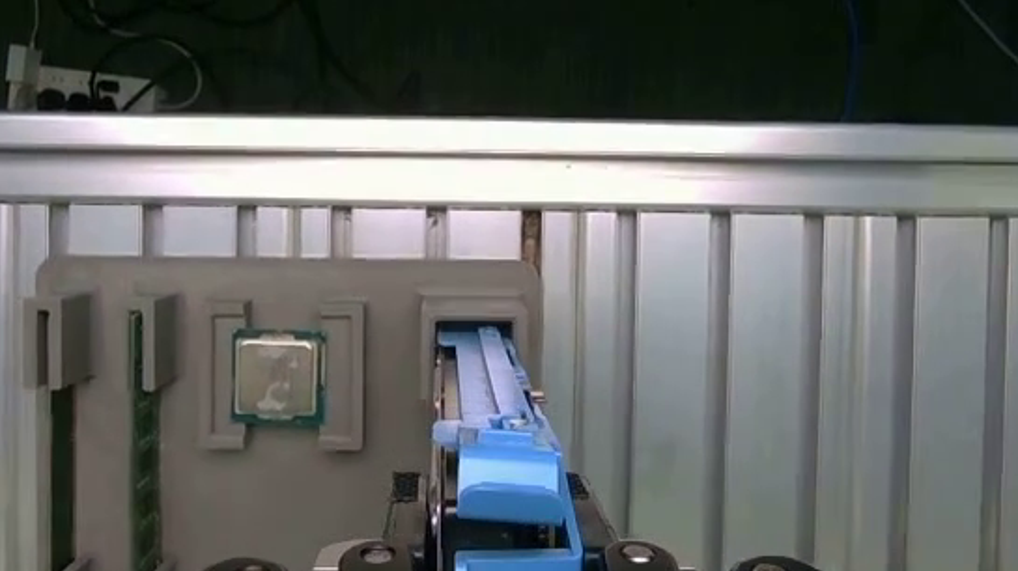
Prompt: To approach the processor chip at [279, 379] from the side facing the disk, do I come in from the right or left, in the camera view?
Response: Right.

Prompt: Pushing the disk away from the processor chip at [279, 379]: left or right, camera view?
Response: Right.

